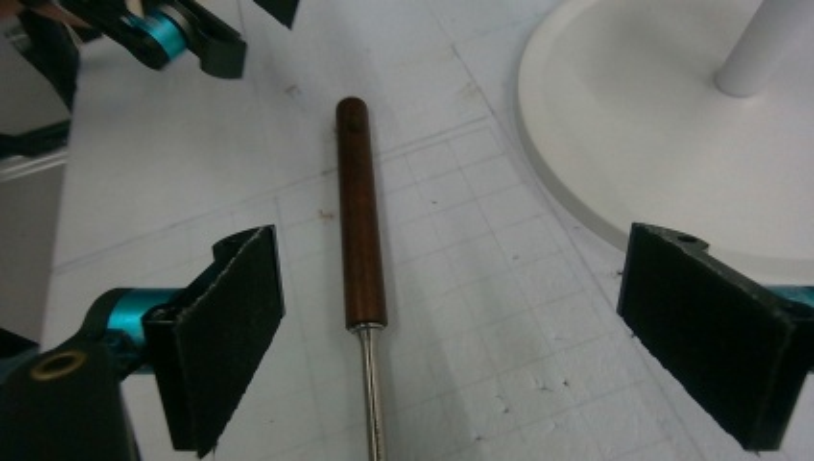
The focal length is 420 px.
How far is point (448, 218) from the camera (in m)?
0.198
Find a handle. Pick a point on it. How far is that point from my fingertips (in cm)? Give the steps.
Where the fingertips would meet: pixel (440, 260), depth ≈ 11.2 cm
Handle: pixel (365, 312), depth ≈ 16.5 cm
Forward = object depth - fingertip depth = 16.5 - 11.2 = 5.3 cm
Right of the fingertips ≈ -2.5 cm
Down from the fingertips ≈ 2.4 cm
Distance = sqrt(forward^2 + right^2 + down^2) = sqrt(5.3^2 + (-2.5)^2 + 2.4^2) = 6.3 cm
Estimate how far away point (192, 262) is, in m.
0.205
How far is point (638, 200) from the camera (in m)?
0.178
